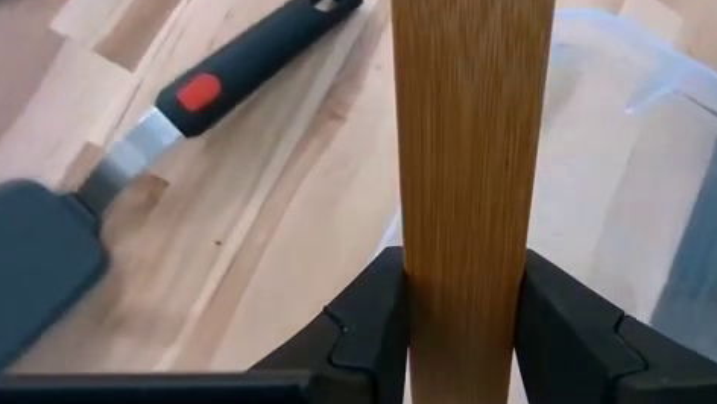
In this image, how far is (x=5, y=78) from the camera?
10.39 inches

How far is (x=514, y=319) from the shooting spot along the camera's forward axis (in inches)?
3.45

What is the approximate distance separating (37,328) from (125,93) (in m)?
0.123

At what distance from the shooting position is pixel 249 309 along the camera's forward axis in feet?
0.922

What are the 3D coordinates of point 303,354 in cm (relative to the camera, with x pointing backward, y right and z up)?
(-6.3, -0.7, -1.9)

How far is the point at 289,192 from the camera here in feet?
0.937

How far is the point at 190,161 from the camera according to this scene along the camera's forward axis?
0.909ft

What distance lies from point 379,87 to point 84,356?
0.213m

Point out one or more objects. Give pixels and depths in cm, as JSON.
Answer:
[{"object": "pale wooden utensil", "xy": [470, 93], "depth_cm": 7.6}]

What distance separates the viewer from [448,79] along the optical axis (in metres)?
0.076

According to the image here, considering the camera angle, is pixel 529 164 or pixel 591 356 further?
pixel 529 164

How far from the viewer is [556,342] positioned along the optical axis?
0.225 ft

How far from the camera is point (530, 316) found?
7.9 centimetres

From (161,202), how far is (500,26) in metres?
0.241

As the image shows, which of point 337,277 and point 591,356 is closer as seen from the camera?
point 591,356

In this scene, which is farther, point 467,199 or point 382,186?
point 382,186

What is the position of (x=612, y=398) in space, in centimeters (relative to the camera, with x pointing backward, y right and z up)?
(-5.3, 2.9, -2.2)

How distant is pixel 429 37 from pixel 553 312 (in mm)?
46
